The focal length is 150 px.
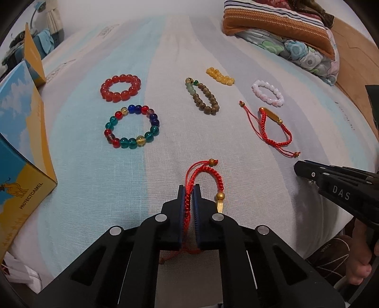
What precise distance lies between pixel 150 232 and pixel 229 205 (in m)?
0.079

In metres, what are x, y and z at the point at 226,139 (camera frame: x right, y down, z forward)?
(0.043, -0.019, 0.158)

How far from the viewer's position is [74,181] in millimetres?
116

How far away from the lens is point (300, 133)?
18.3 centimetres

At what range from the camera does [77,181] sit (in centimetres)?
11.6

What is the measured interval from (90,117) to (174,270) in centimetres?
19.8

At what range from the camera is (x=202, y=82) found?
8.49 inches

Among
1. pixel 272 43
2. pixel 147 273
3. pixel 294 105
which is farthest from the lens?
pixel 272 43

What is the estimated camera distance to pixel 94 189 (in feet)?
0.379

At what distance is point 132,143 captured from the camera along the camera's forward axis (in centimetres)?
14.0

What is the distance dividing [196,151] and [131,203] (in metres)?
0.080

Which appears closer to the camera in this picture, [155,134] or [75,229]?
[75,229]

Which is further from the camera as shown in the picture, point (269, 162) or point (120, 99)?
point (120, 99)

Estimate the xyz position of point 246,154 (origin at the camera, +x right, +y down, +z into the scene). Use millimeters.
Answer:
(62, -1, 149)

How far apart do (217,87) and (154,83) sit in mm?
101

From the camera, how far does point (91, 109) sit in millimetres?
167

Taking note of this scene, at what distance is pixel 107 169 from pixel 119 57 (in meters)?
0.319

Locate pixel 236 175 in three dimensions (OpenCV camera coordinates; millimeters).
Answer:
(47, 19, 136)

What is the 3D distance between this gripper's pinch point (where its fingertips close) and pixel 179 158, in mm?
35

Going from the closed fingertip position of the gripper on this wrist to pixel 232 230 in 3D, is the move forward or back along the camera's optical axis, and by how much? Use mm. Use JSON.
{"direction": "back", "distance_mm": 65}

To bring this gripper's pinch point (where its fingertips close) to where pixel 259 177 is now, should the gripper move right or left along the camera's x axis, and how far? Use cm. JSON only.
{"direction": "right", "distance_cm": 7.3}

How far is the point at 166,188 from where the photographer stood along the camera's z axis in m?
0.124

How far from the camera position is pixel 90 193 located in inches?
4.44

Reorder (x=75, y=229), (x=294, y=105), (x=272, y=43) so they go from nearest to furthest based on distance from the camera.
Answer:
(x=75, y=229) < (x=294, y=105) < (x=272, y=43)

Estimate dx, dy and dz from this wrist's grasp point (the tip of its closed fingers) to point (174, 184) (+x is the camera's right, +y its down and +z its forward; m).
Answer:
(-0.012, -0.010, -0.004)

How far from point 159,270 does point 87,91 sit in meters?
0.273
